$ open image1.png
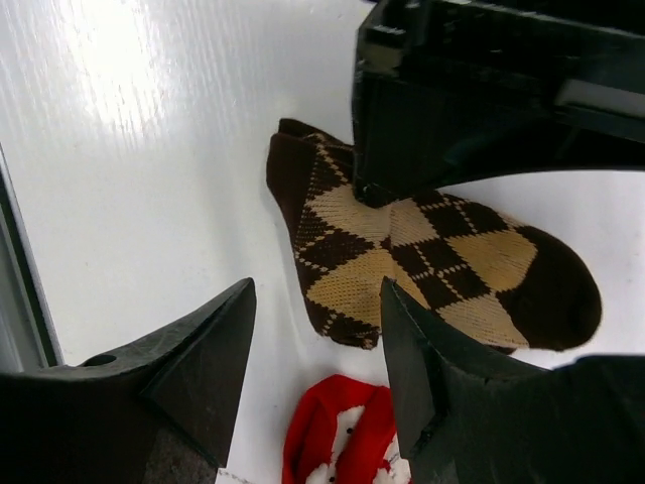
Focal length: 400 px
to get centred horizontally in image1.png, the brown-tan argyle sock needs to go left.
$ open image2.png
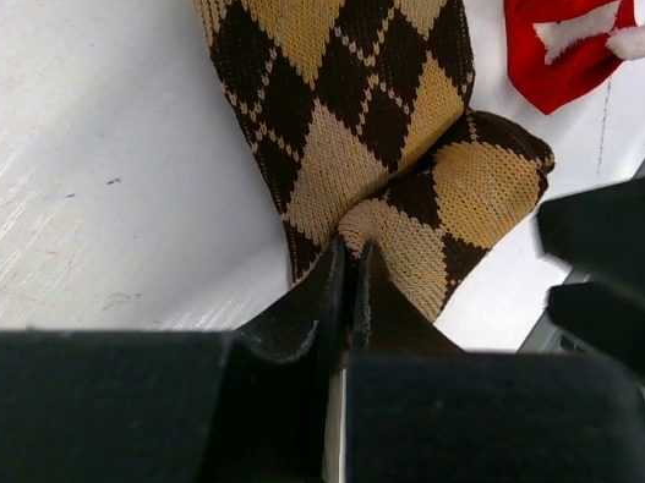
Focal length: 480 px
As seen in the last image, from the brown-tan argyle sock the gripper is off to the left.
